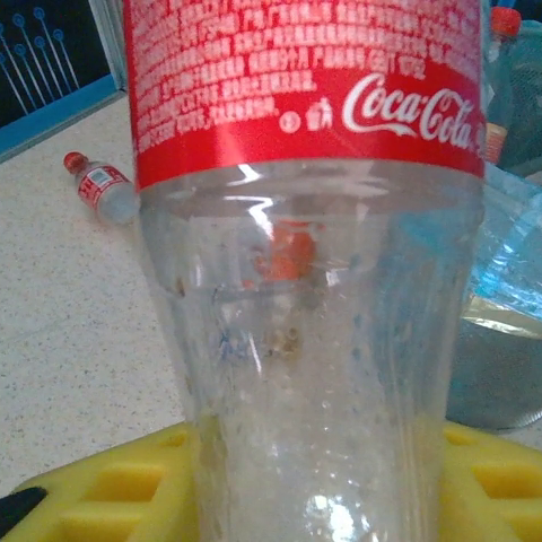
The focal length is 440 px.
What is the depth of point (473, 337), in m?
0.31
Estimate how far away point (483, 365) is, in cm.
33.3
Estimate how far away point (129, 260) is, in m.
0.55
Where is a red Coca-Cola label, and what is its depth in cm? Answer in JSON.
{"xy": [242, 81], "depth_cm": 5.8}
